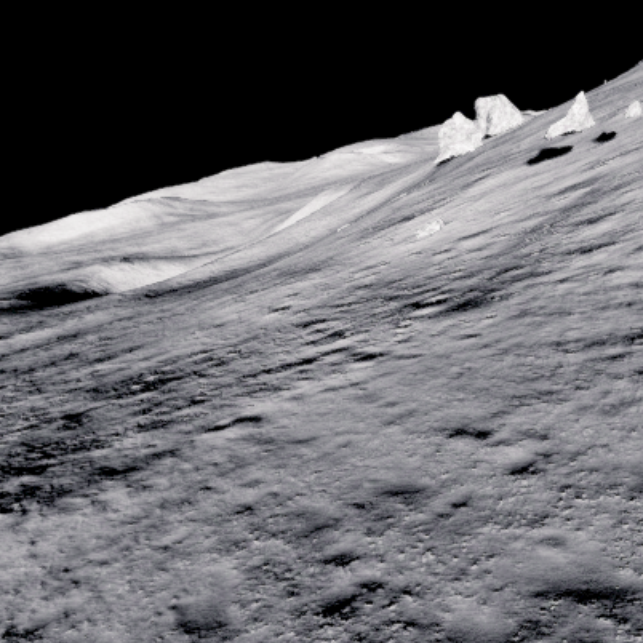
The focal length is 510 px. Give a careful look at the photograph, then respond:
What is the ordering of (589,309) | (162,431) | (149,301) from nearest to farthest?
1. (589,309)
2. (162,431)
3. (149,301)

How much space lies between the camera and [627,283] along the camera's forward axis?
15247 mm

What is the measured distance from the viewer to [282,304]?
31.8m

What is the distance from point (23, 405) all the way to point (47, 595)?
2061 cm

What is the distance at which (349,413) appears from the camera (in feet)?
45.2

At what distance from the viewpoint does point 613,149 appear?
105ft

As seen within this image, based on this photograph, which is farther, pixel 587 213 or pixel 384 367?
pixel 587 213

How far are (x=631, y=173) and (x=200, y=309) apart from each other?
30.5 m

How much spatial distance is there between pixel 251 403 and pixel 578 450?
10957mm

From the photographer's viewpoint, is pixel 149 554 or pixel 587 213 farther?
pixel 587 213

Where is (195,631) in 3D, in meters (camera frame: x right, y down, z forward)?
(-1.96, 4.85, 7.58)

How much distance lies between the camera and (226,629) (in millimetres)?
7386

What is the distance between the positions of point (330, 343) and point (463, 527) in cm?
1340

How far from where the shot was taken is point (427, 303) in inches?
830

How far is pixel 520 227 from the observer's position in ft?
85.3

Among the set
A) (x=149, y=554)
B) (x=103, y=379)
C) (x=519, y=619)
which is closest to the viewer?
(x=519, y=619)

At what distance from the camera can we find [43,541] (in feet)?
40.3

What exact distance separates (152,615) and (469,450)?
21.4 feet

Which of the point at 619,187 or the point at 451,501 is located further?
the point at 619,187

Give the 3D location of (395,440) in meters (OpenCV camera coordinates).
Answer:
(1.73, 2.79, 11.41)

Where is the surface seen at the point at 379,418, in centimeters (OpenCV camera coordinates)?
(152, 254, 1282)

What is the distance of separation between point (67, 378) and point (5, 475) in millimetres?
14545

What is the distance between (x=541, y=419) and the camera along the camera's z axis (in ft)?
33.1
